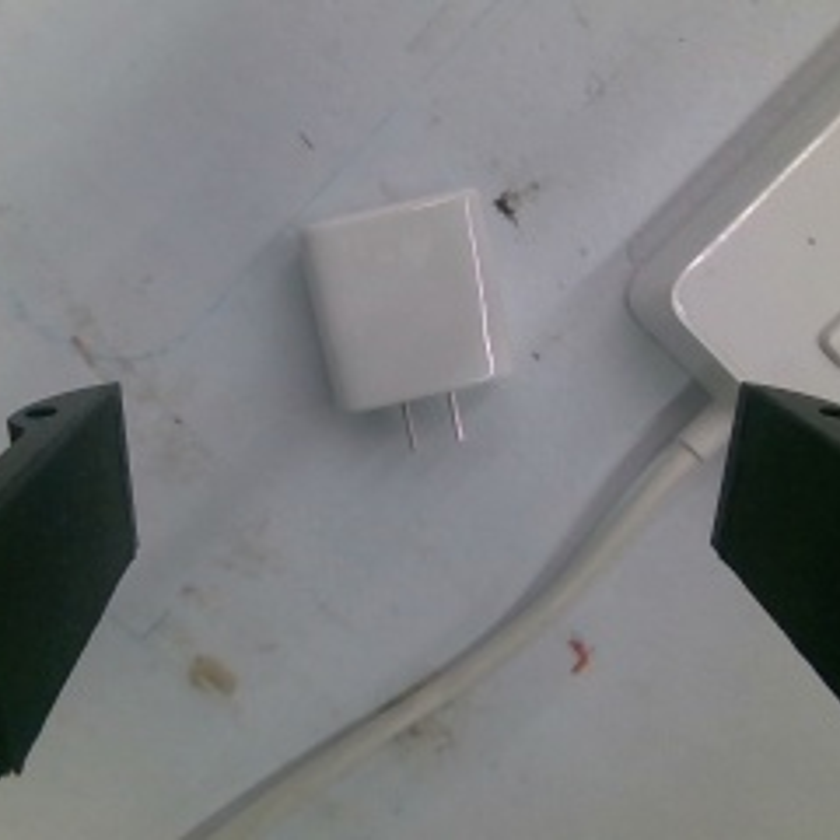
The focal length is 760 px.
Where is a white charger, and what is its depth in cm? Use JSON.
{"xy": [404, 299], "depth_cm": 19.1}
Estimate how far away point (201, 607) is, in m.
0.229
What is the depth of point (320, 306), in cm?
19.2
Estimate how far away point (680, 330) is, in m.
0.194
